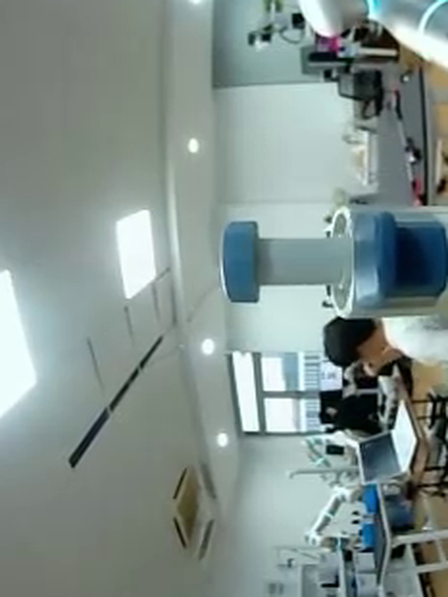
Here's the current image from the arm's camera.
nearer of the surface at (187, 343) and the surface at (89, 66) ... the surface at (89, 66)
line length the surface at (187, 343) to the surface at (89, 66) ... 2.78 metres
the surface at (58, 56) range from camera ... 1.97 metres
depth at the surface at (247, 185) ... 5.10 metres
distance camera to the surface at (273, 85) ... 4.73 metres
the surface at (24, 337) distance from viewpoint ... 1.93 metres
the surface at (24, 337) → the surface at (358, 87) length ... 4.16 metres
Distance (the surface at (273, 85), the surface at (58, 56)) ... 3.47 metres
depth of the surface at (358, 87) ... 4.01 metres
